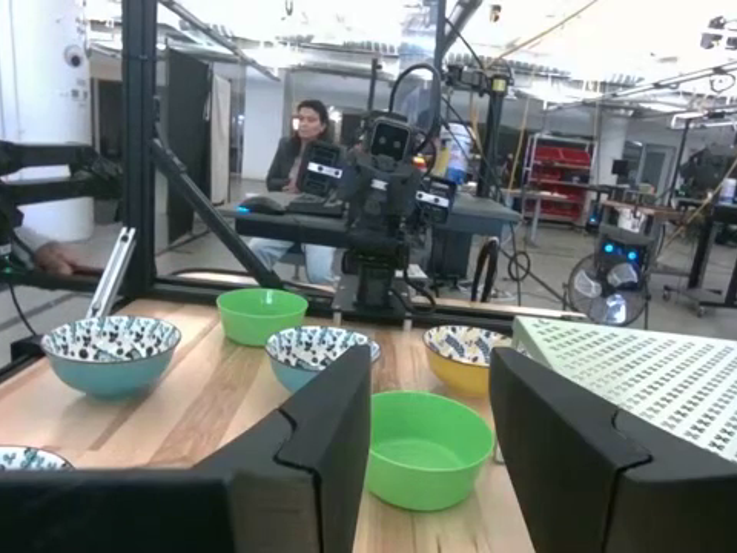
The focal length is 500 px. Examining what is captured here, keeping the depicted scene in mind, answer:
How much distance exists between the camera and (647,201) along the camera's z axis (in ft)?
14.865

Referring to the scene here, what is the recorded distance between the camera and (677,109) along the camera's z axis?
176.82 inches

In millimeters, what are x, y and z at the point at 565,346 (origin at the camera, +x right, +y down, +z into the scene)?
(146, 52, 363)

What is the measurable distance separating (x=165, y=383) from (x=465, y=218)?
95.9cm

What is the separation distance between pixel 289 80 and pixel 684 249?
399.4 centimetres

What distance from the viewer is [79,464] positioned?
385 millimetres

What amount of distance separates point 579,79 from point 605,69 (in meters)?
0.228

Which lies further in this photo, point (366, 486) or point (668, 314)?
point (668, 314)

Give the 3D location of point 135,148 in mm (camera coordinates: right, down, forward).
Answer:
(-331, -182, 718)

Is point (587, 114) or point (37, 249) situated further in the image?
point (587, 114)

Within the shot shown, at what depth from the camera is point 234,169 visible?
465.6 centimetres

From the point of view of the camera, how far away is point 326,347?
57.3 centimetres

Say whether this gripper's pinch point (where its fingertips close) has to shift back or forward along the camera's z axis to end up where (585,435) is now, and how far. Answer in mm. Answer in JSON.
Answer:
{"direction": "back", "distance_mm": 43}

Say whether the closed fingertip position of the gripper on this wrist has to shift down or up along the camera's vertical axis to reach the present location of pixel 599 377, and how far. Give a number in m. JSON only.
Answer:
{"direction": "down", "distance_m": 0.045}

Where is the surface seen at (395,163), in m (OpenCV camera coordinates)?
(0.033, -0.135, 0.599)

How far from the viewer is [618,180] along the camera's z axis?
4.696 m

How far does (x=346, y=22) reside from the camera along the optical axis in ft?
13.708

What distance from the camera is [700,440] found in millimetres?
246

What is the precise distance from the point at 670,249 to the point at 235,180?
13.696 feet

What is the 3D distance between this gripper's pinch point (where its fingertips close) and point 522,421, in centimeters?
2.7

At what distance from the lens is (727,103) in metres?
4.396

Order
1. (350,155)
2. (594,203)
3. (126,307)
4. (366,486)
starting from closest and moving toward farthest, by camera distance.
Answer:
(366,486), (350,155), (126,307), (594,203)

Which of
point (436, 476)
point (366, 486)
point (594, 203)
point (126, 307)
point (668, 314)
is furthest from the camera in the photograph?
point (594, 203)

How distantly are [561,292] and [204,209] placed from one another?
11.077 feet

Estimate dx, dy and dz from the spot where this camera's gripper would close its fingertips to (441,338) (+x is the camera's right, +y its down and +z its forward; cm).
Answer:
(7.7, 5.8, 51.0)

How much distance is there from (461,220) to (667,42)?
4210 mm
